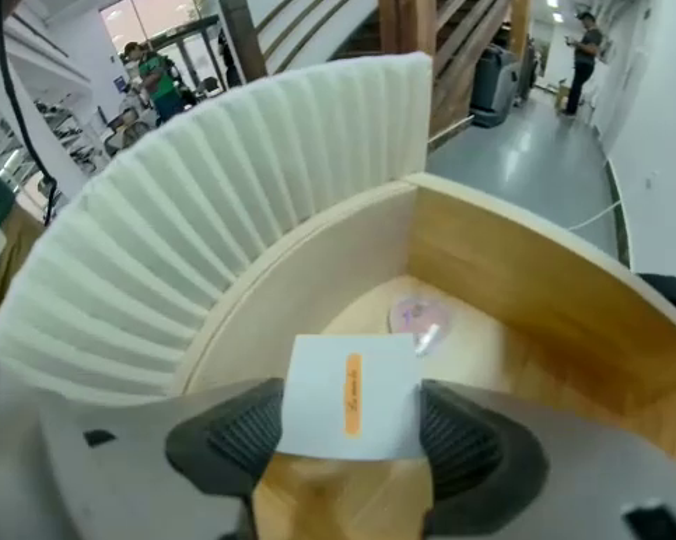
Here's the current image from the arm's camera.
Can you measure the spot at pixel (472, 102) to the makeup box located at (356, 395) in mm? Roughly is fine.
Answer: 2275 millimeters.
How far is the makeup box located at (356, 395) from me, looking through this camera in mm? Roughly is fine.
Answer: 93 millimeters.
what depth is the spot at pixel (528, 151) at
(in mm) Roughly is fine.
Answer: 1218 millimeters.
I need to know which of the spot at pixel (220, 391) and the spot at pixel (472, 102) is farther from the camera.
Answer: The spot at pixel (472, 102).
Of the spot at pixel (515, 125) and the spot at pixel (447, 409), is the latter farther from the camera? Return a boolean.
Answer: False
